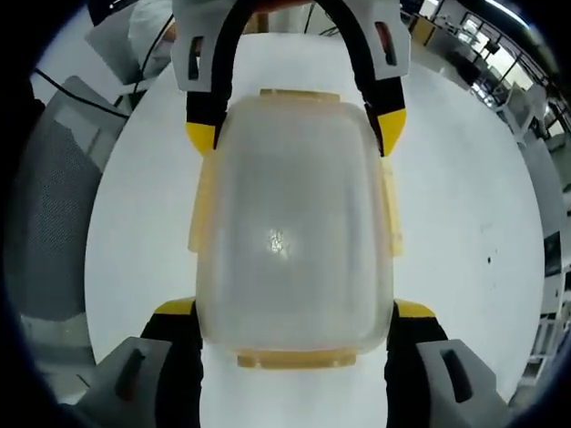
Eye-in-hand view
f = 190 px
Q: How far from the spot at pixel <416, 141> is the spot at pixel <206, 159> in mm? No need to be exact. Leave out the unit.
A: 260
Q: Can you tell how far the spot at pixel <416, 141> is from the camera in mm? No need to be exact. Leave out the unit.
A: 210
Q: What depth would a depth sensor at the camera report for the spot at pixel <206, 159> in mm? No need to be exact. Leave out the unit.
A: 127
